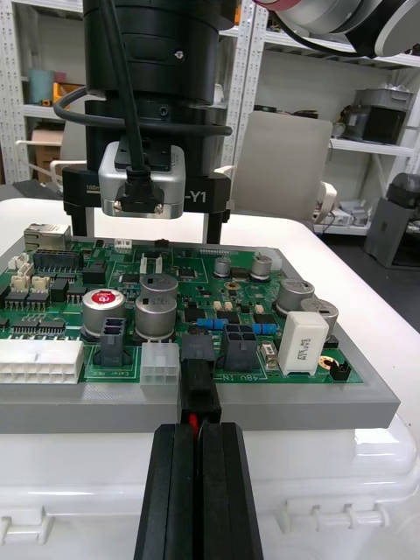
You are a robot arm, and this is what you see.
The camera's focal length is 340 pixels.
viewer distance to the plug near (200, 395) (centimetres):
10.8
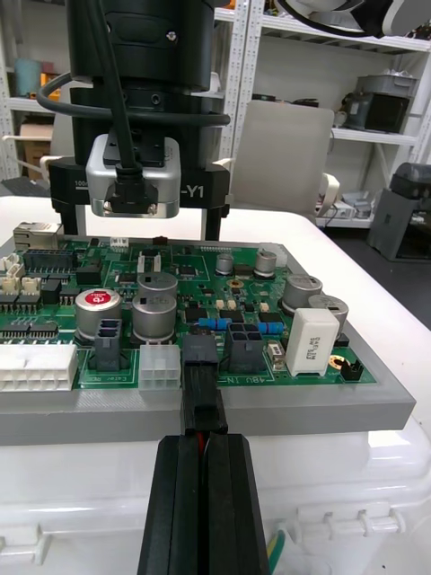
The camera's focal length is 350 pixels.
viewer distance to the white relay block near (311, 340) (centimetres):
12.3
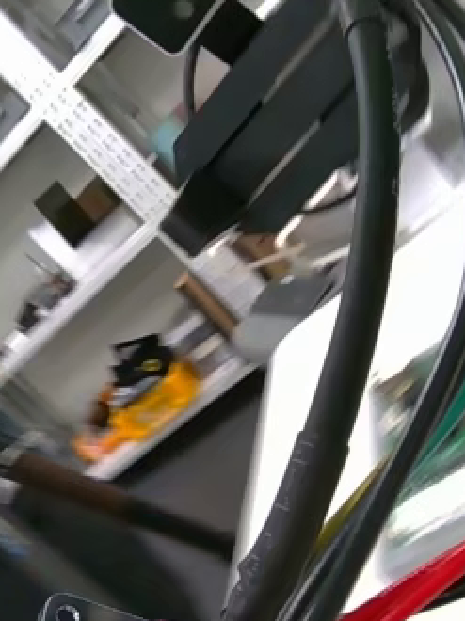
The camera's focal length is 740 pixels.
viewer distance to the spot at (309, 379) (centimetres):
95.0
